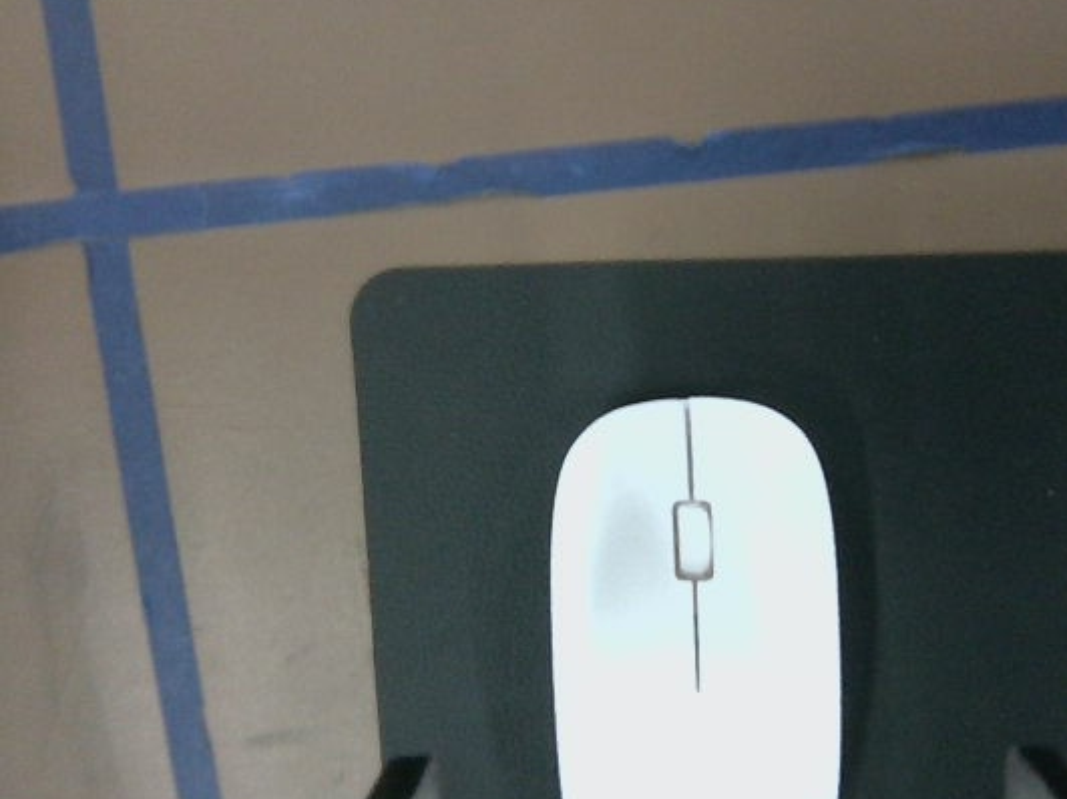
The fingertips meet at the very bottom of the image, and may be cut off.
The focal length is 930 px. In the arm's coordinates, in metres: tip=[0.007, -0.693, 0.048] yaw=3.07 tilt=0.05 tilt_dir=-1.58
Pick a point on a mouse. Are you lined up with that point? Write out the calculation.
Mouse: at (694, 581)
Going straight down, the gripper lands at: (705, 703)
Gap right in the picture ≈ -0.002 m
Gap up in the picture ≈ 0.026 m
Picture right, in the arm's axes = (cos(yaw), sin(yaw)) = (cos(3.07), sin(3.07)) = (-0.997, 0.072)
Picture up, in the arm's axes = (-sin(yaw), cos(yaw)) = (-0.072, -0.997)
Move = gap right × picture right + gap up × picture up = -0.002 × (-0.997, 0.072) + 0.026 × (-0.072, -0.997) = (0.000, -0.026) m
Goal = tip + move = (0.007, -0.693) + (0.000, -0.026) = (0.007, -0.719) m
Length of the move = √(0.000² + (-0.026)²) = 0.026 m
Lined up (within 0.02 m)? 0.026 ≥ 0.02, so no
